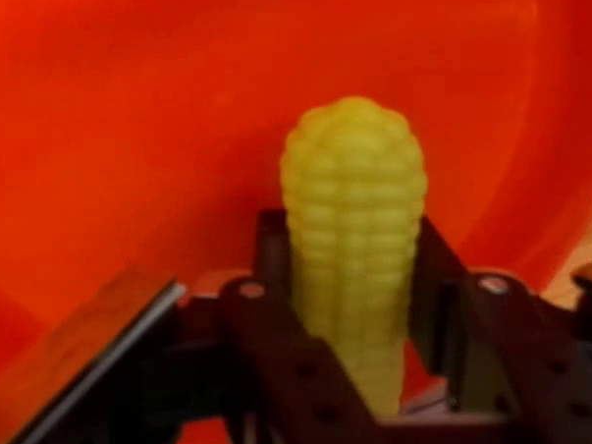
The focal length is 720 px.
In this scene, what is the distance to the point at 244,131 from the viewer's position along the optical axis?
0.18 m

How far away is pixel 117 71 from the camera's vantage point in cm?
17.3

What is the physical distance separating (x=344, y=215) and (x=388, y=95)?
5.3cm

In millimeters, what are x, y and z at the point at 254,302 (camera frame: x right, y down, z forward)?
(-7, 13, 121)

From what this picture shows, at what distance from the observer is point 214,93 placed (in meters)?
0.18

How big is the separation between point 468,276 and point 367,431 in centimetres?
5.5

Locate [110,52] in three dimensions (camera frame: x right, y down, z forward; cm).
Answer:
(-4.6, -4.2, 17.1)

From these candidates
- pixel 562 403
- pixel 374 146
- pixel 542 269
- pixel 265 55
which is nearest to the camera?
pixel 562 403

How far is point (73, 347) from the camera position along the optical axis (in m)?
0.11

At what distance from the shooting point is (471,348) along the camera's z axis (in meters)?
0.11

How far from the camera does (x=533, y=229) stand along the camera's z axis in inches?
7.92

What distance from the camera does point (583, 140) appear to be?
0.637 feet

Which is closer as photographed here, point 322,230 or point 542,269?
point 322,230

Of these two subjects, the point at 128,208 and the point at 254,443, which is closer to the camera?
the point at 254,443

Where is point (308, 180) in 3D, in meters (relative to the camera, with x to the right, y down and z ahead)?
(0.002, -0.009, 0.146)

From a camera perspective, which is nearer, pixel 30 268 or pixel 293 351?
pixel 293 351

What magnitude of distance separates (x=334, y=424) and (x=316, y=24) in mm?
115

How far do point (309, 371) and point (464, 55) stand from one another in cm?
11.5

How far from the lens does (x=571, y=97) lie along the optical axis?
192 mm

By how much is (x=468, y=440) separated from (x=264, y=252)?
0.07 meters

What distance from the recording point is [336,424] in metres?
0.09

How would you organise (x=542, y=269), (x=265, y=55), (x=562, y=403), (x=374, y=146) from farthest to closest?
(x=542, y=269) → (x=265, y=55) → (x=374, y=146) → (x=562, y=403)
